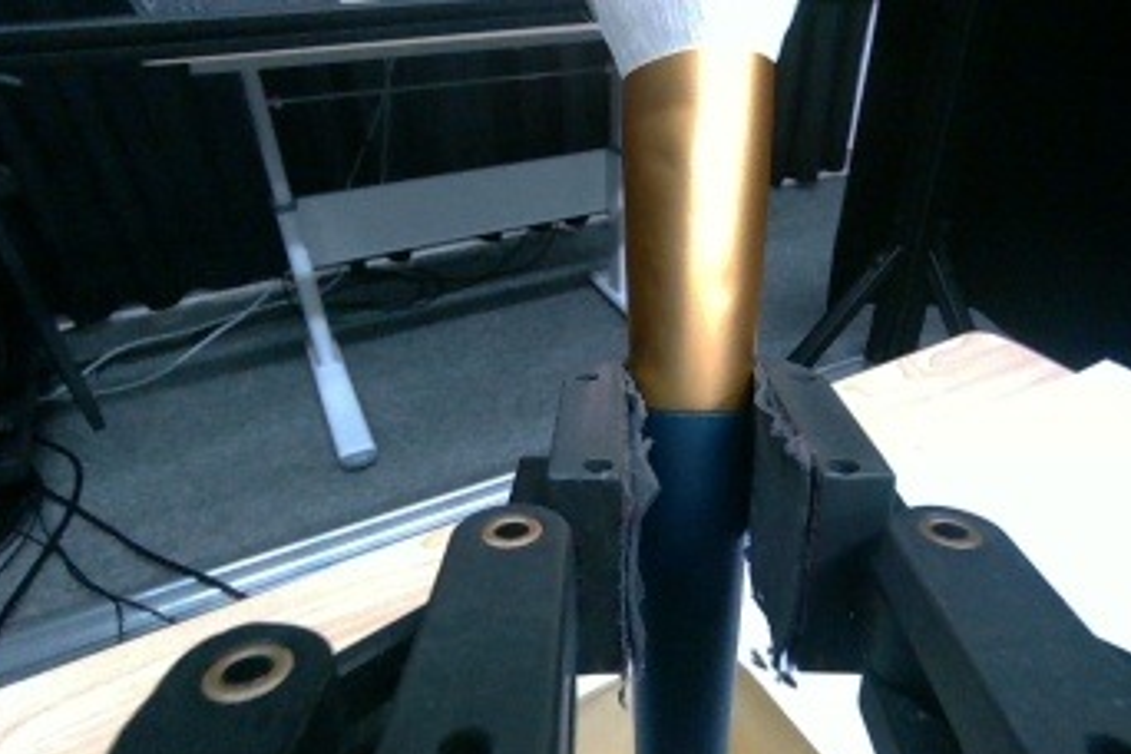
What's the actual width across the gold ferrule near column 696, row 97? Don't use digits.

Two centimetres

How far does the gold ferrule near column 696, row 97 extend at its longest? Don't use digits.

Four centimetres

